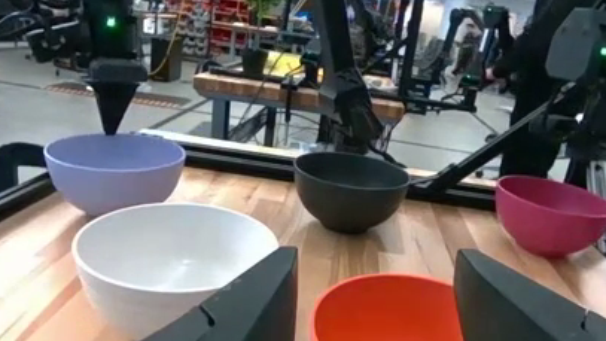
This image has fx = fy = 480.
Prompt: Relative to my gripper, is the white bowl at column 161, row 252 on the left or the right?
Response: Left.

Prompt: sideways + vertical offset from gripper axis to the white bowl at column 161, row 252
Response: 17.7 cm left and 15.1 cm down.

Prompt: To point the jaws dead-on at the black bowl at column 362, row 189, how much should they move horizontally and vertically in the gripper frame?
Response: 1.2 cm right and 13.3 cm down.

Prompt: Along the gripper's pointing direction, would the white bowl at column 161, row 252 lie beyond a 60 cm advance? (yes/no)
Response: no

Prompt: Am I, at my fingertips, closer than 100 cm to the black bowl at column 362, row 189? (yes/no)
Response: yes

